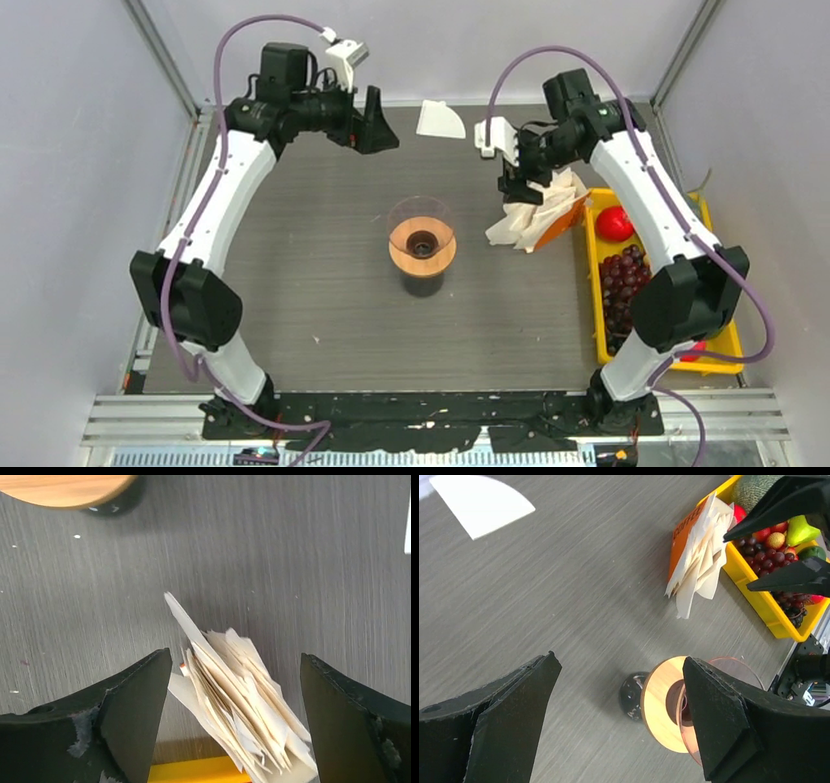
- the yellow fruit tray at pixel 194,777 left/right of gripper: Left
